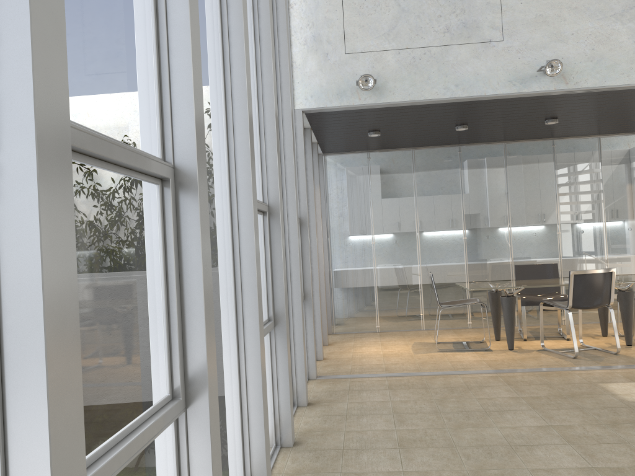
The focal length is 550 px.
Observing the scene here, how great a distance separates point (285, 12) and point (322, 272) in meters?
3.58

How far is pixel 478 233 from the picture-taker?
8030mm

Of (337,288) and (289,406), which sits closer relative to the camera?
(289,406)

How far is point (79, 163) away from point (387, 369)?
4.88 m

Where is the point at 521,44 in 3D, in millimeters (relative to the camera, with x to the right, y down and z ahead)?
(1973, -1871, 5326)

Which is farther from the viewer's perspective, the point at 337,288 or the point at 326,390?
the point at 337,288

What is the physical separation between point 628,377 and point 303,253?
3.17 m

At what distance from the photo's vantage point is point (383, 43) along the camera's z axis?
17.8ft

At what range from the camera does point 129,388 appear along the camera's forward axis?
4.90ft

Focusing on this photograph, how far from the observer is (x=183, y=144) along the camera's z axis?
1.84 metres

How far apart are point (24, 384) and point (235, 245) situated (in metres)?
1.83

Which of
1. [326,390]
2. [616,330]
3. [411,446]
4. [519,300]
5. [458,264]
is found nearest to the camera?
[411,446]

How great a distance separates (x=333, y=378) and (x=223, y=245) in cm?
322

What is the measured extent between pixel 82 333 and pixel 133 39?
2.95 ft

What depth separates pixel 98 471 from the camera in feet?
4.03

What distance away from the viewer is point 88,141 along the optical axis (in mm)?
1268

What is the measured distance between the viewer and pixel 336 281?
8.23m

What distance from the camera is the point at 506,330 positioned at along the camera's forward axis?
6357mm

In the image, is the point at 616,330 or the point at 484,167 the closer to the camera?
the point at 616,330

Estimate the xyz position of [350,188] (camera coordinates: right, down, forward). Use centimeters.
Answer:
(49, -74, 820)

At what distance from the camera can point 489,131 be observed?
714 cm

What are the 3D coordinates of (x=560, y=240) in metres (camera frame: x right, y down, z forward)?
(3.49, 0.04, 7.91)

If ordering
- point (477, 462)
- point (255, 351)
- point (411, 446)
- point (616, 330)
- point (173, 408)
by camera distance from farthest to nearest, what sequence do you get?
point (616, 330) → point (411, 446) → point (477, 462) → point (255, 351) → point (173, 408)
